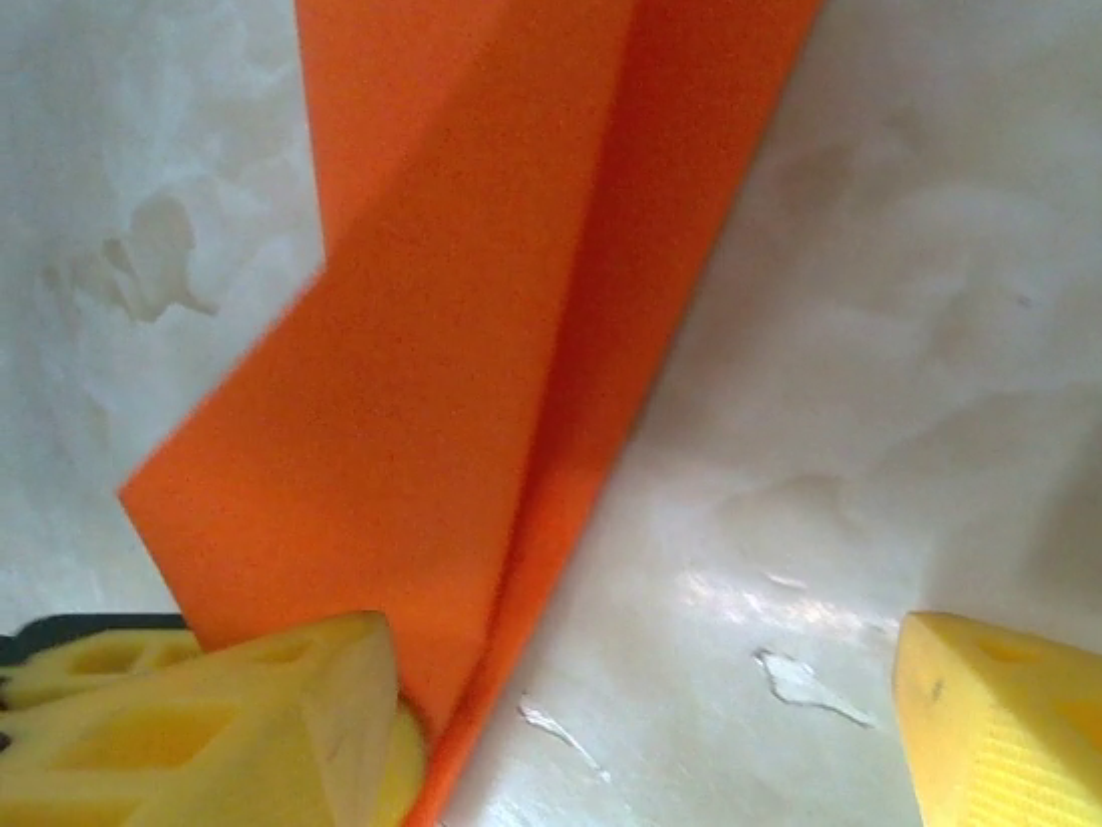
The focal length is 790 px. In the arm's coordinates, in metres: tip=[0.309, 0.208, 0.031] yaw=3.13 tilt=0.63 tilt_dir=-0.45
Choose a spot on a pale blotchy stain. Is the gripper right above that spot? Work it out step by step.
Pale blotchy stain: pixel (791, 681)
Going straight down, the gripper lands at: (729, 581)
Offset right in the picture ~ 0.009 m
Offset up in the picture ~ -0.012 m
Picture right, in the arm's axes = (cos(yaw), sin(yaw)) = (cos(3.13), sin(3.13)) = (-1.000, 0.012)
Picture up, in the arm's axes = (-sin(yaw), cos(yaw)) = (-0.012, -1.000)
Move = offset right * picture right + offset up * picture up = 0.009 * (-1.000, 0.012) + (-0.012) * (-0.012, -1.000) = (-0.009, 0.012) m
Goal = tip + move = (0.309, 0.208) + (-0.009, 0.012) = (0.300, 0.220) m
Distance to move = sqrt((-0.009)**2 + 0.012**2) = 0.015 m
Lined up (within 0.02 m)? 0.015 < 0.02, so yes
